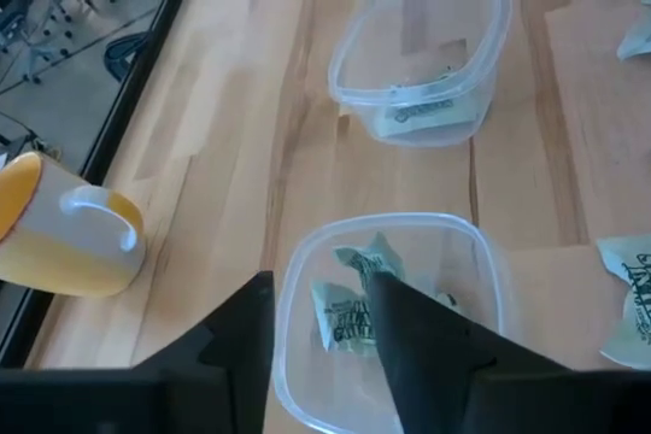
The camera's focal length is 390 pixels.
Give the vertical distance between the gripper's pointing direction and the bin seen at <311, 376> in the hand-mounted camera view. (Unit: cm)
Down 9.0 cm.
how far is the bin seen at <311, 376> in front of gripper along the direction its pointing
(Unit: cm)
6.6 cm.
